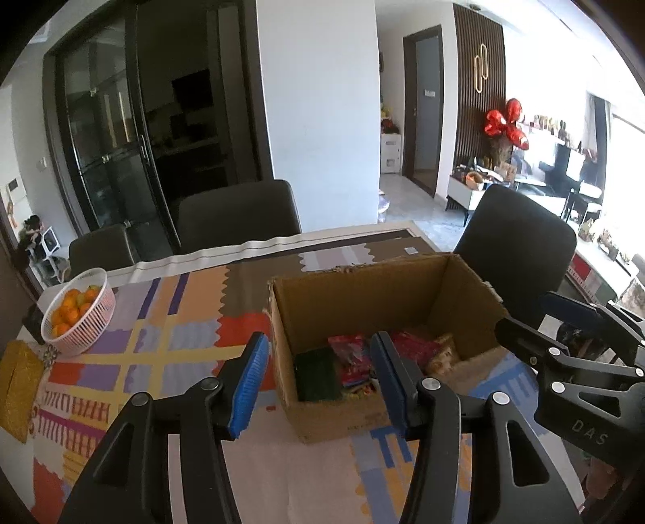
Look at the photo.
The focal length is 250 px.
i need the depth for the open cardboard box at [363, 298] About 30 cm.
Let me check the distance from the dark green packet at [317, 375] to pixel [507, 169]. About 275 cm.
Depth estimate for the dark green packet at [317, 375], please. About 32 cm.
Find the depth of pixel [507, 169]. About 184 cm.
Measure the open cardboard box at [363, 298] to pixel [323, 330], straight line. About 7 cm.
